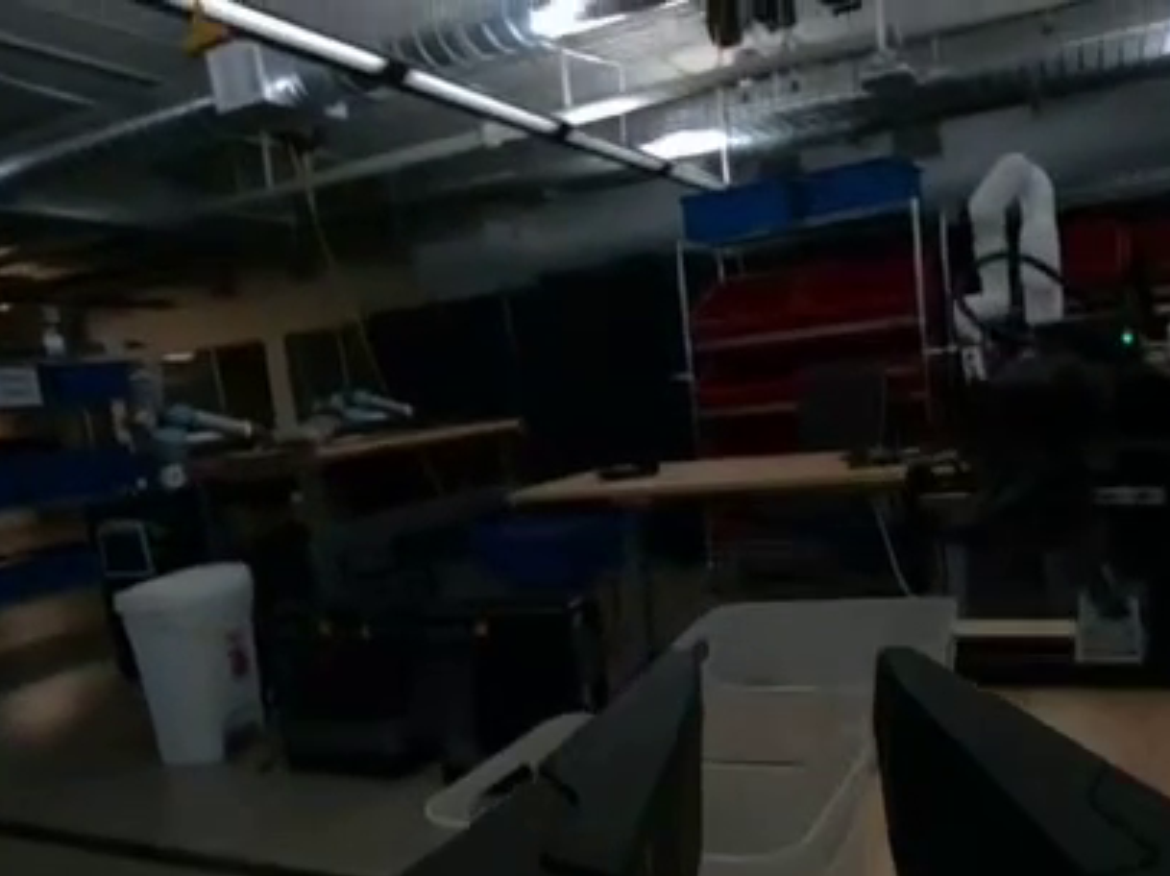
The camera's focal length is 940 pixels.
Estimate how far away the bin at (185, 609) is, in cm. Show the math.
True size ≈ 56.8 cm
Edge pixels: (177, 571), (227, 734)
Size in the image = sqrt((227 - 177)^2 + (734 - 571)^2) = 170 px
Distance = focal length * true size / size in the image = 940 * 56.8 / 170 = 314.1 cm
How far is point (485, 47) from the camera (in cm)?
347.5
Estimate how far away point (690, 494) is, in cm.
300.9
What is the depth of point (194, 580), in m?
3.13
